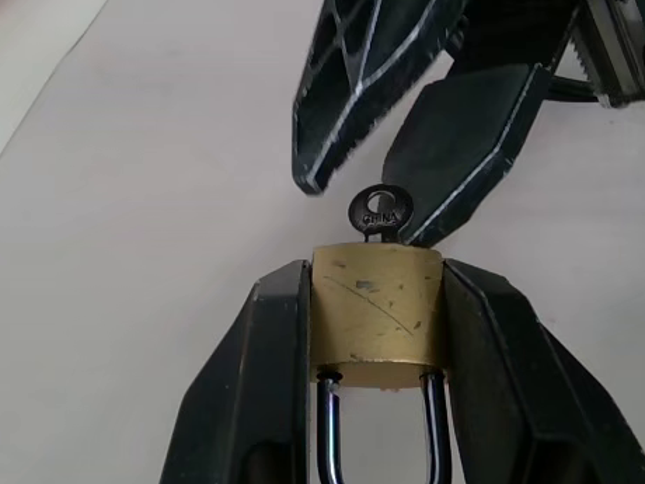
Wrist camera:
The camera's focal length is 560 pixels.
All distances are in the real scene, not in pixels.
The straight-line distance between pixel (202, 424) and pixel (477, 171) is 6 centimetres.
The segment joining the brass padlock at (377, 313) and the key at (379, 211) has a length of 2 centimetres.
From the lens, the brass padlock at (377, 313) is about 9 centimetres away.
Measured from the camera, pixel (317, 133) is 8 centimetres away.
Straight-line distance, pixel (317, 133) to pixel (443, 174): 3 centimetres.
